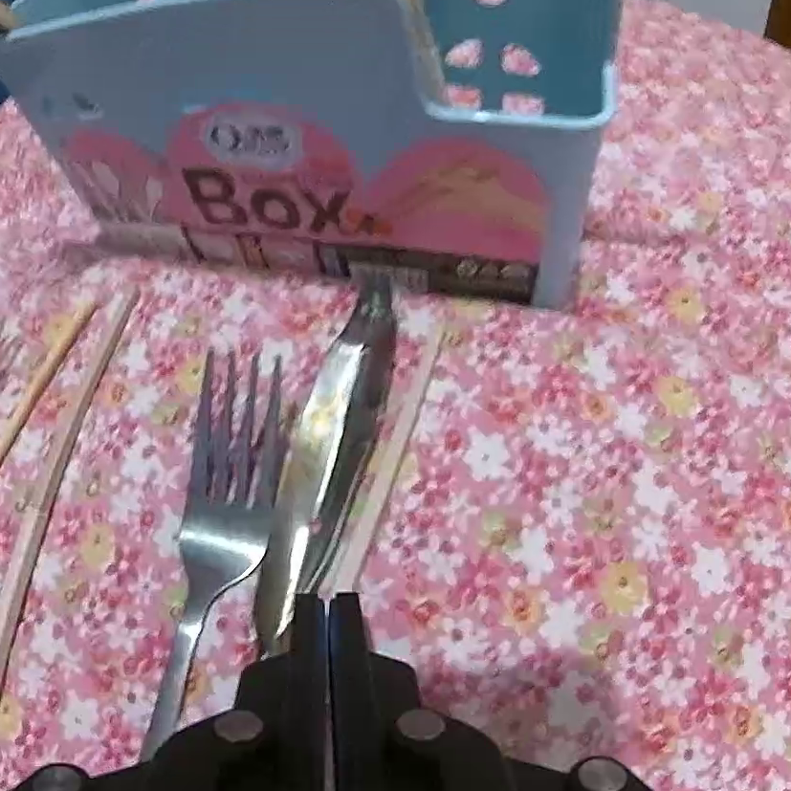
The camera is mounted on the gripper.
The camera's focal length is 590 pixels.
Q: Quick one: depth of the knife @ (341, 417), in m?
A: Approximately 0.165 m.
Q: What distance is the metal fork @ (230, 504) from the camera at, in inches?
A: Approximately 6.3 in.
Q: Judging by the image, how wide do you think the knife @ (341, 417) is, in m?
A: Approximately 0.021 m.
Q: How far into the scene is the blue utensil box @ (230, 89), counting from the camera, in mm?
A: Approximately 127 mm.
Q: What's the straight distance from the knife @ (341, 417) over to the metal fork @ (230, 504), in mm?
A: Approximately 40 mm.
